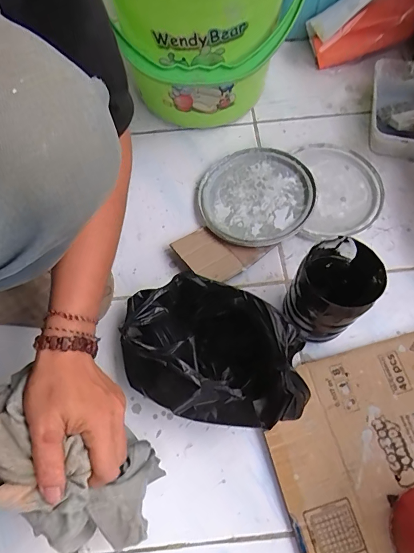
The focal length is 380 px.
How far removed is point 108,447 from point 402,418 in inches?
14.24

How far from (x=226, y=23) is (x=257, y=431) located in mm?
517

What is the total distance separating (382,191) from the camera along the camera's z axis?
1.982ft

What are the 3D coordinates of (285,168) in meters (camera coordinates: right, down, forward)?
(0.126, -0.173, 0.614)

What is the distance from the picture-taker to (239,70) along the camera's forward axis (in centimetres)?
53.7

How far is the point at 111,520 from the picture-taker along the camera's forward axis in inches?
13.26

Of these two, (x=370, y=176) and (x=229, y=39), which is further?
(x=370, y=176)

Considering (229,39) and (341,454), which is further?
(229,39)

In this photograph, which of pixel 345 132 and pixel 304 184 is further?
pixel 345 132

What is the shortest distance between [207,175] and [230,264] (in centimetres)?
16.4

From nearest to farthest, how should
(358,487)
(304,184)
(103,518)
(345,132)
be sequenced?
1. (103,518)
2. (358,487)
3. (304,184)
4. (345,132)

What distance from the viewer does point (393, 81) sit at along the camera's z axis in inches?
27.17

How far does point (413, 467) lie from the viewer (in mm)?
453

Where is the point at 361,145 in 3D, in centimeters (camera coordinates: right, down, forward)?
(26.7, -22.5, 65.9)

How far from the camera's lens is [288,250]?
582 mm

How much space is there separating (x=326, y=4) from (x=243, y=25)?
1.005ft

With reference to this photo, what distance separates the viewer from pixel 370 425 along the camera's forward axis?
1.542 ft

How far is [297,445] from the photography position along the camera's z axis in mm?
453

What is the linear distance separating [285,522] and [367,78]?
0.740 meters

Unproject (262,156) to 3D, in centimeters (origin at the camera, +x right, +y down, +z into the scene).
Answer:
(9.1, -19.6, 62.4)

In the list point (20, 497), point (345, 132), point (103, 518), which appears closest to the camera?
point (20, 497)

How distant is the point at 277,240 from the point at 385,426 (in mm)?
278

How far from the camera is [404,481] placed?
44.8cm
